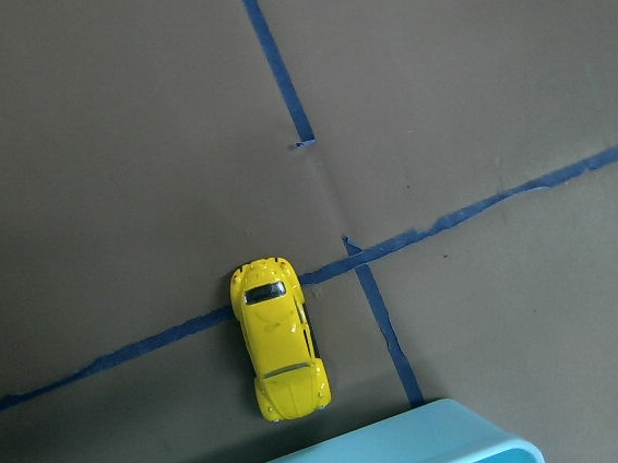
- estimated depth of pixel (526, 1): 365 mm
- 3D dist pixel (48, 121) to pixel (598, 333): 415 mm
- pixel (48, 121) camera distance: 351 mm
